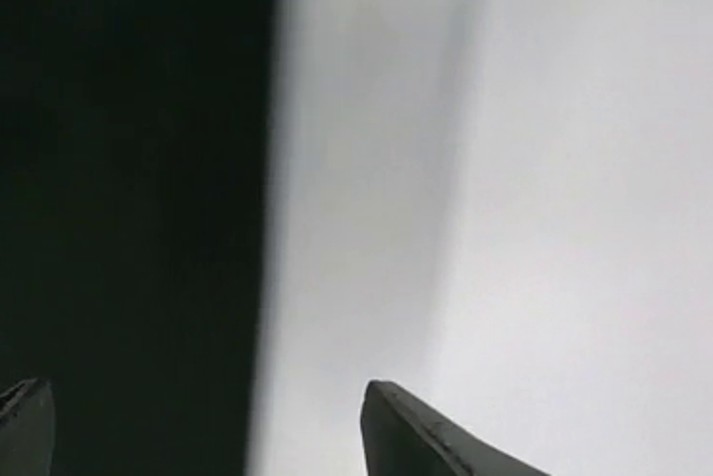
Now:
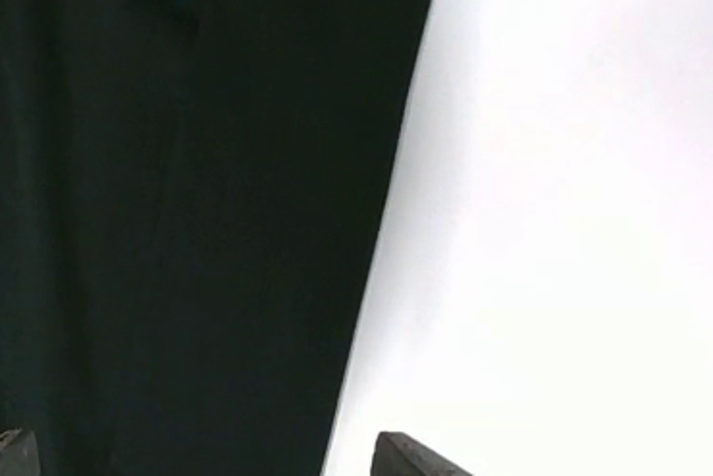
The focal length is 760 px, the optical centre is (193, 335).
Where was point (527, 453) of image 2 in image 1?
[564, 339]
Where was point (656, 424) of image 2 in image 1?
out of view
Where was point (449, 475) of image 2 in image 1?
on the gripper
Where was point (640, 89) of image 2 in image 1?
out of view
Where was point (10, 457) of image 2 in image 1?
on the gripper
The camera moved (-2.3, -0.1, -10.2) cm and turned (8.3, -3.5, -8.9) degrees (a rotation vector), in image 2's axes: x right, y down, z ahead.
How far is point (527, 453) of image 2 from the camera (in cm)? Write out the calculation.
Match in image 1: (564, 339)
Lens distortion: small
Corrected for the turn = (564, 339) rotated by (-8.3, 3.5, 8.9) degrees = (616, 516)
Parallax in x = 616 − 527 = 89 px
Pixels from centre = 616 − 193 = 423 px
Depth = (focal length × move right − pixels from centre × move ahead) ÷ parallax = (760 × (-2.3) − 423 × (-10.2)) ÷ 89 = (-1748 − (-4314.6)) ÷ 89 = 2566.6 ÷ 89 = 28.8 cm
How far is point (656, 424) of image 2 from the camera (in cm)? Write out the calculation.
Match in image 1: out of view, so can't triangulate
Depth ≈ 27.3 cm
